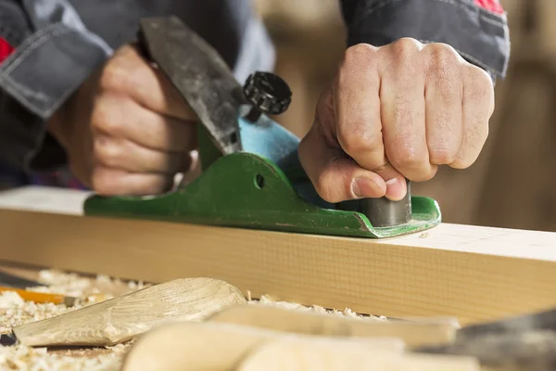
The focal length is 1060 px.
The camera's distance to the green hand plane seen at (247, 156) comes out to 56 cm.
